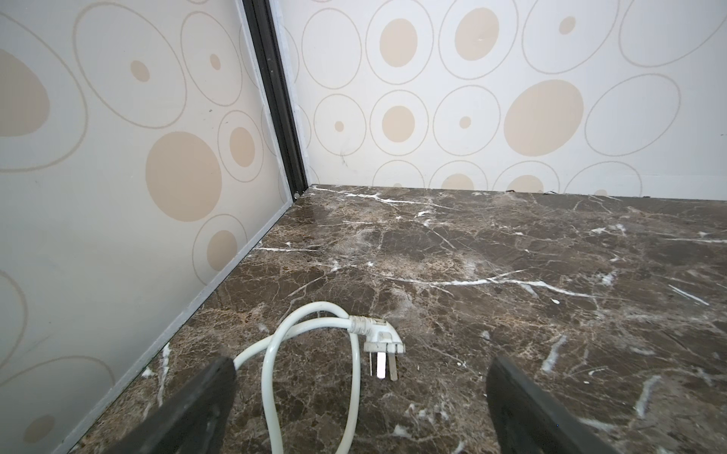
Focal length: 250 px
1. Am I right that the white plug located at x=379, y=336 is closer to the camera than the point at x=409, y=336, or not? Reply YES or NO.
YES
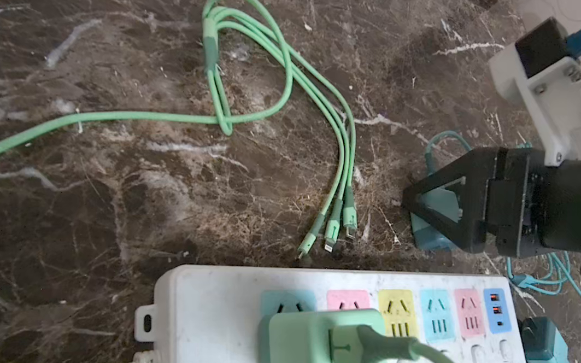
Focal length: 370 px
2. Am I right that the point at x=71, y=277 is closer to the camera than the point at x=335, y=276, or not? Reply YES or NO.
YES
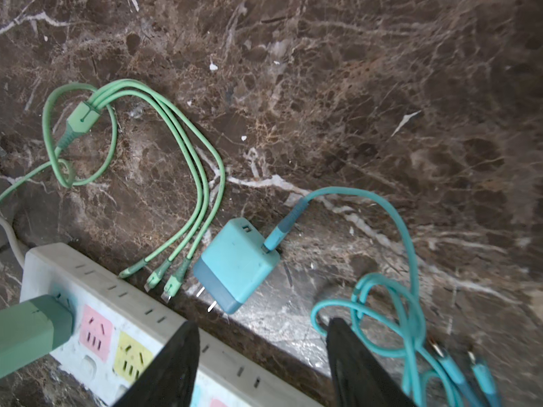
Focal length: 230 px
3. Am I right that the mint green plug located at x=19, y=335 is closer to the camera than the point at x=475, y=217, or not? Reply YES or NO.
NO
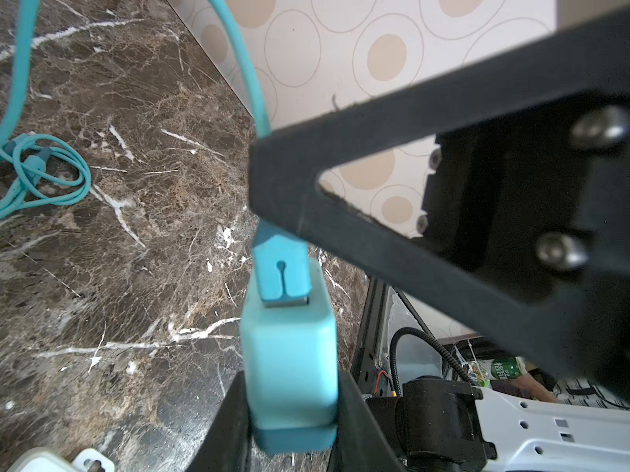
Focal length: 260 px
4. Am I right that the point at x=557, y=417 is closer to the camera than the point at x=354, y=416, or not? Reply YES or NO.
NO
